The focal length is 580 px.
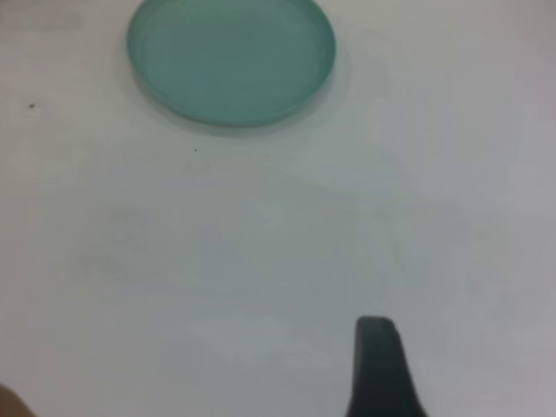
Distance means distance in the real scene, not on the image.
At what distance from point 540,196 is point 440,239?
4.30 inches

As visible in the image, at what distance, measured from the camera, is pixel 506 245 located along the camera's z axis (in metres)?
0.500

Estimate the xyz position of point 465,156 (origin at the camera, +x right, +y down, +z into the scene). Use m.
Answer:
(0.174, -0.048, 0.547)

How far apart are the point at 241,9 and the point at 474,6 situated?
263 millimetres

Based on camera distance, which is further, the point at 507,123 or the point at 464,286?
the point at 507,123

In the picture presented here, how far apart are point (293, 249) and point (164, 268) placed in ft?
0.350

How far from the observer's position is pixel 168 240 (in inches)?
18.70

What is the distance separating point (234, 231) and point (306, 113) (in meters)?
0.148

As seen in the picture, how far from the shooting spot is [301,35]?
23.68 inches

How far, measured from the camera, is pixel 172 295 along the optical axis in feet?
1.475

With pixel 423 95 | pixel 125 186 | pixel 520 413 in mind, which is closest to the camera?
pixel 520 413

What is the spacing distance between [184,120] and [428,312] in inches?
10.90

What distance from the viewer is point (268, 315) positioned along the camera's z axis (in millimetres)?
448

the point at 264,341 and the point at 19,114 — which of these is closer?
the point at 264,341

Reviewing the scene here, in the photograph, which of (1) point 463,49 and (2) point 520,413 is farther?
(1) point 463,49

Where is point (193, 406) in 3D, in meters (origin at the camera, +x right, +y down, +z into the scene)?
(-0.059, 0.139, 0.407)

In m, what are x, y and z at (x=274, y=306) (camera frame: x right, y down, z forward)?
(-0.003, 0.076, 0.452)

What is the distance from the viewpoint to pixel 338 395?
420 mm

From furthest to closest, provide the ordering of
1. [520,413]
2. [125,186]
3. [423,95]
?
[423,95]
[125,186]
[520,413]

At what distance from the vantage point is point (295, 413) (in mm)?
411

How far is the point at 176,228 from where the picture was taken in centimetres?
48.2

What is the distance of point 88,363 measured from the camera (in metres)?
0.417

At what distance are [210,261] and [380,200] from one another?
16.0cm
